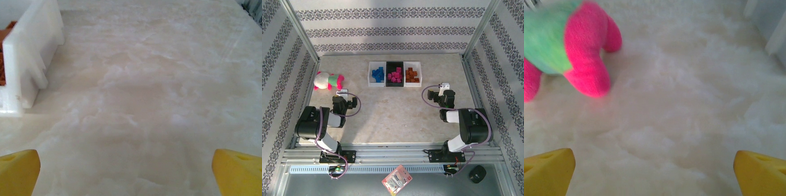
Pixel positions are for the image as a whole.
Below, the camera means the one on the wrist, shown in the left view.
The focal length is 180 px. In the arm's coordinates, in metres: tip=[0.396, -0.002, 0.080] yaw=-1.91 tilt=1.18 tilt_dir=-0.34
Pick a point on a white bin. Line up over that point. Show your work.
White bin: at (27, 50)
Going straight down, the gripper lands at: (127, 190)
Error right in the picture ≈ -0.097 m
Error up in the picture ≈ 0.110 m
Picture right, in the arm's axes = (cos(yaw), sin(yaw)) = (cos(-1.91), sin(-1.91)) = (-0.333, -0.943)
Picture up, in the arm's axes = (-sin(yaw), cos(yaw)) = (0.943, -0.333)
Move = error right × picture right + error up × picture up = -0.097 × (-0.333, -0.943) + 0.110 × (0.943, -0.333) = (0.136, 0.055) m
Goal = tip + move = (0.396, -0.002) + (0.136, 0.055) = (0.532, 0.053) m
Distance to move = √(0.136² + 0.055²) = 0.147 m
Lined up to begin with (within 0.02 m)? 0.147 ≥ 0.02, so no
